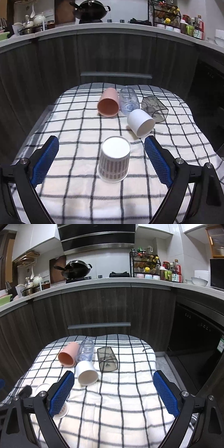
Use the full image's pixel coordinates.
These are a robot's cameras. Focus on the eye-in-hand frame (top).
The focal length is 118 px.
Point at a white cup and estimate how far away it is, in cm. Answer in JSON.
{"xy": [141, 122], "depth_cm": 29.2}
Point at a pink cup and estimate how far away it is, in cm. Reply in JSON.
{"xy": [108, 102], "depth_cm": 40.6}
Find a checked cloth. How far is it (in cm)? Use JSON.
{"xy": [74, 128], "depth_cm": 36.0}
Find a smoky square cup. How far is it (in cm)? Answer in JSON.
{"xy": [154, 106], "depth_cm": 38.3}
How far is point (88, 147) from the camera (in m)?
0.30
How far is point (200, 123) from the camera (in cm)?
68.8
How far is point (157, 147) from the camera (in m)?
0.09
